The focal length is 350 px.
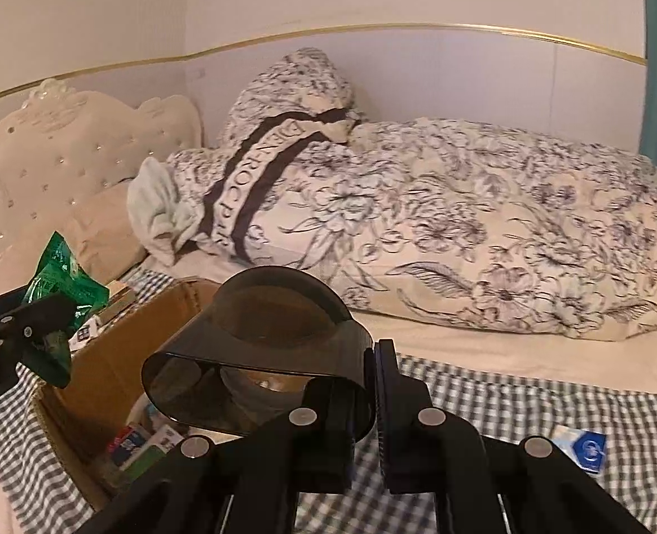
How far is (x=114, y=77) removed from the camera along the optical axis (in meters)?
1.234

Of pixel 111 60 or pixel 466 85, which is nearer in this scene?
pixel 466 85

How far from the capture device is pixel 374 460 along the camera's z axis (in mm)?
347

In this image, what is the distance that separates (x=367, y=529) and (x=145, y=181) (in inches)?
34.86

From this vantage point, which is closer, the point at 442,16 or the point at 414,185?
the point at 414,185

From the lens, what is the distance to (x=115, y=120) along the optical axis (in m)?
1.246

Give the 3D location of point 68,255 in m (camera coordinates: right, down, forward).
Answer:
(-0.166, -0.006, 0.176)

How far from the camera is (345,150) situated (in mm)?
692

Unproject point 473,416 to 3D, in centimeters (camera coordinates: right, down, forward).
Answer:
(17.9, 19.1, 38.2)

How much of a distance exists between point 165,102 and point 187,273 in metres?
1.231

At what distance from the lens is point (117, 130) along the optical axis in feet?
4.143

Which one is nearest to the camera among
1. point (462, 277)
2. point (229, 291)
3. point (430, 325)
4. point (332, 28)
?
point (229, 291)

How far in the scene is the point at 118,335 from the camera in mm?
351

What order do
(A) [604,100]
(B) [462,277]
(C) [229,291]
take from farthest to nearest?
1. (A) [604,100]
2. (B) [462,277]
3. (C) [229,291]

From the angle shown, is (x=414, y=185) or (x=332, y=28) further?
(x=332, y=28)

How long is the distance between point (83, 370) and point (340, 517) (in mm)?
314

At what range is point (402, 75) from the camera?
108.9 centimetres

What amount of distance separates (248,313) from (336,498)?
0.305 meters

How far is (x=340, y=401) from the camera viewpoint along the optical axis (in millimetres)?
84

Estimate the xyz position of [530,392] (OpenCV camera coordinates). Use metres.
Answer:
(0.259, 0.167, 0.377)

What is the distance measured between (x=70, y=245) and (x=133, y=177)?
83.0 cm

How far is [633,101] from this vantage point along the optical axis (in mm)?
695

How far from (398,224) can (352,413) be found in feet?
1.613
